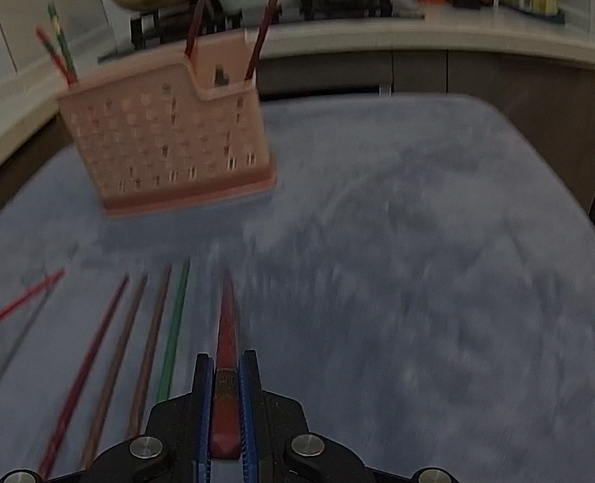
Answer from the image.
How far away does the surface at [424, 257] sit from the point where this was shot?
11.8 in.
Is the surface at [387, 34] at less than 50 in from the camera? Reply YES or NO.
YES.
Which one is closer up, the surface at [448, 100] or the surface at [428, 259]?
The surface at [428, 259].
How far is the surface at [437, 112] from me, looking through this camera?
19.9 in.
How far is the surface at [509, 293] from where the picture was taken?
10.3 in.
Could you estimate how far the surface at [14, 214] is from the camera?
17.5 in.
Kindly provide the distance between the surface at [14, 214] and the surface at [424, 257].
19.2 in.
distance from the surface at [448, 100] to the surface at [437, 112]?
2.2 in.
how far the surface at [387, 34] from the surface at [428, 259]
23.4 in.
